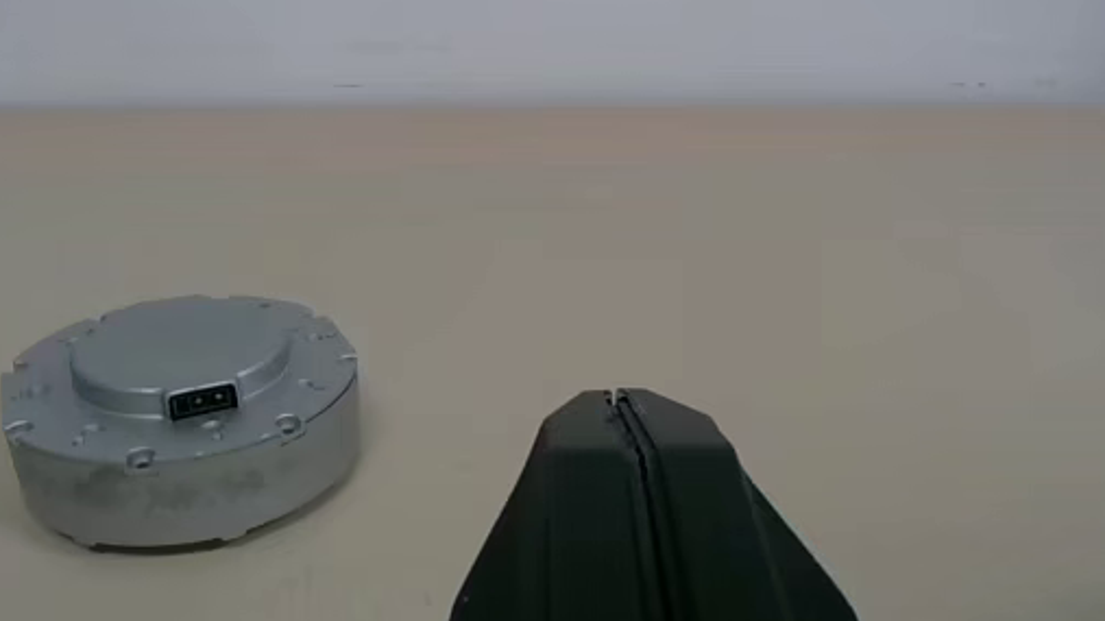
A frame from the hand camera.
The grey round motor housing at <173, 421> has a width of 8 cm.
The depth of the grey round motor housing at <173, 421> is 21 cm.
